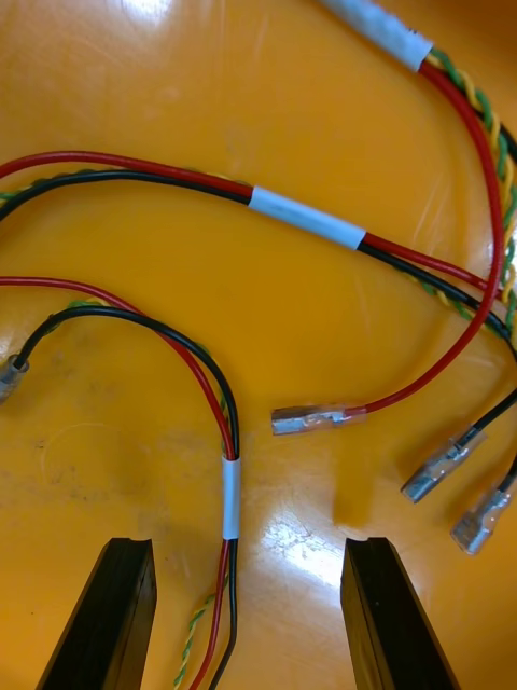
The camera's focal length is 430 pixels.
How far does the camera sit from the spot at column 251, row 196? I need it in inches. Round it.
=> Maybe 3 in.
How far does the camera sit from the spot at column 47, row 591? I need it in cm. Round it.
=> Depth: 13 cm.
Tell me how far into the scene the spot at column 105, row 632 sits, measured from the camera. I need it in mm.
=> I'd say 76 mm.
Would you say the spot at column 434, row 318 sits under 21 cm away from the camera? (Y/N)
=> Y
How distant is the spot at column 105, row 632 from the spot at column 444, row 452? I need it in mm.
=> ~80 mm
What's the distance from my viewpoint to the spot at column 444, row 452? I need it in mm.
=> The spot at column 444, row 452 sits about 99 mm away.
